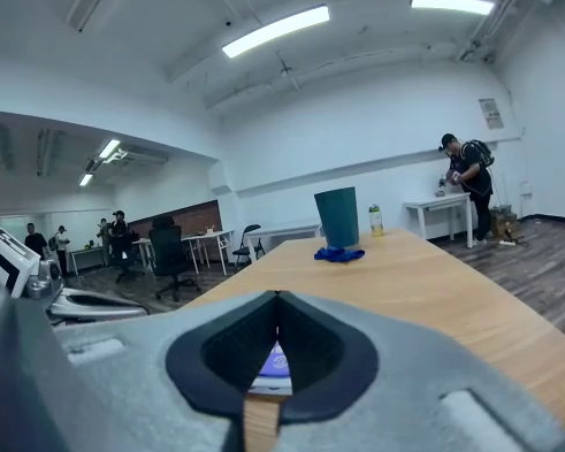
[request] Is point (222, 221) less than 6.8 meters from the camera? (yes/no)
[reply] Yes
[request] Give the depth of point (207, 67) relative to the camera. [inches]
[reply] 71
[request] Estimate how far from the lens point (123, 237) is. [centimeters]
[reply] 302
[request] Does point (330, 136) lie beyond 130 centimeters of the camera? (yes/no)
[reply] Yes
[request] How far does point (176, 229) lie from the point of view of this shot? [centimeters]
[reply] 242
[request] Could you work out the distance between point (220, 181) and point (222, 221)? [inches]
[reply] 31
